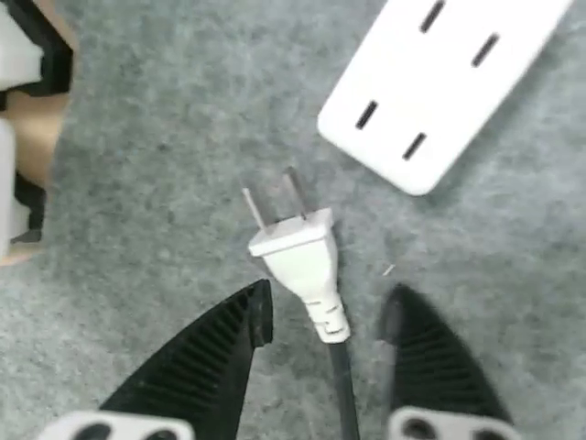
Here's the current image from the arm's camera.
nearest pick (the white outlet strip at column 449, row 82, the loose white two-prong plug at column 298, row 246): the white outlet strip
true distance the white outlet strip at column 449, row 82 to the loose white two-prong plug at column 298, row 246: 0.057 meters
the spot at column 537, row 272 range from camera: 0.116 meters
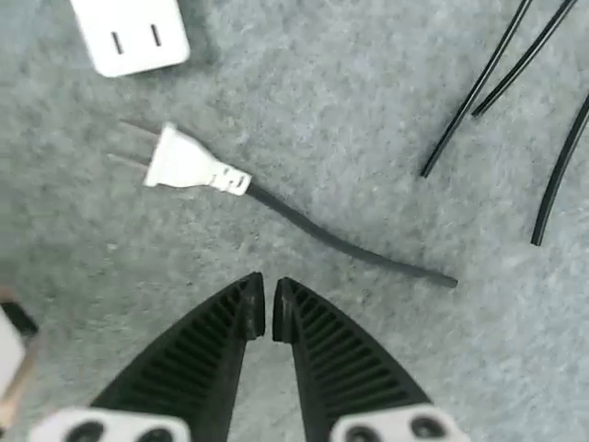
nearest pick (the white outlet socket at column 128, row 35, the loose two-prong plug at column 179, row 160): the white outlet socket
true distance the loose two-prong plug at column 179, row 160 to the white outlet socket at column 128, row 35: 0.048 meters
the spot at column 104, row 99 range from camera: 0.156 meters
